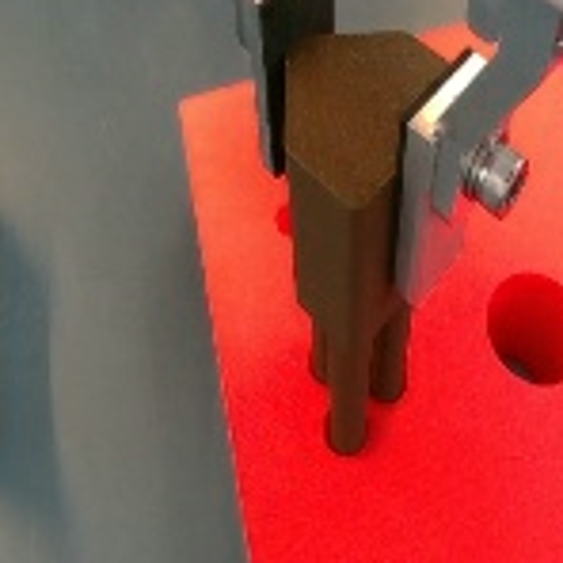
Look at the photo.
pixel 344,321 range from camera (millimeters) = 143
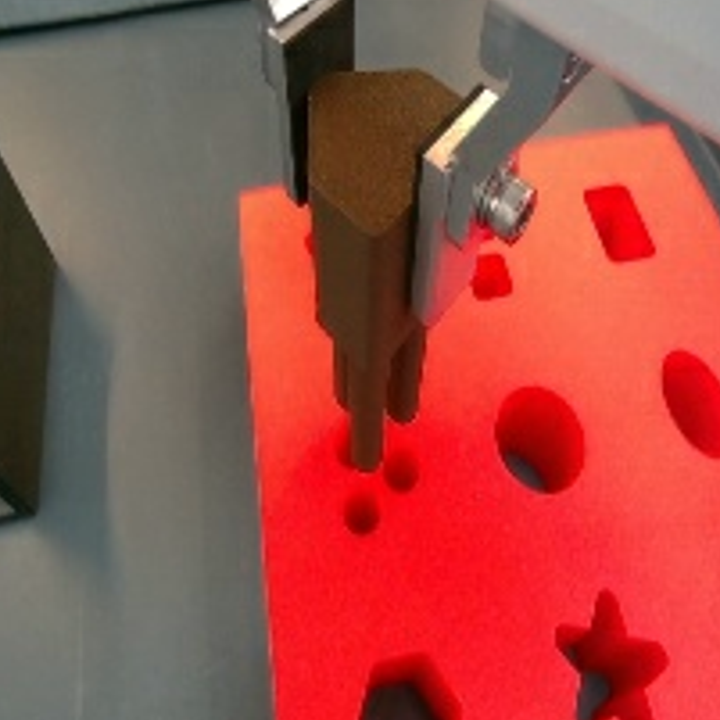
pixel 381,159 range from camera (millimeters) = 125
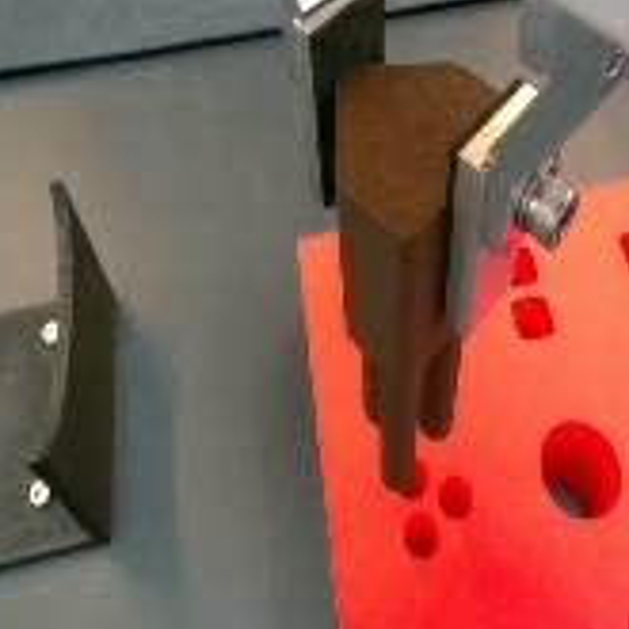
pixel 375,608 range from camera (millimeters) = 229
